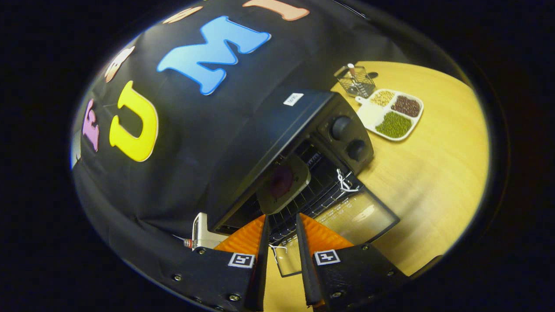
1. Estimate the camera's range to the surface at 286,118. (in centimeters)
20.0 cm
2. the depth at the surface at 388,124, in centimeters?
23.2 cm
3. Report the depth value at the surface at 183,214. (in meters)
0.493 m
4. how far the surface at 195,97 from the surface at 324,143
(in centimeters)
42.4 cm
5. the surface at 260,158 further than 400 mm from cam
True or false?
False
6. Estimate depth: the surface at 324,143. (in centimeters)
18.2 cm
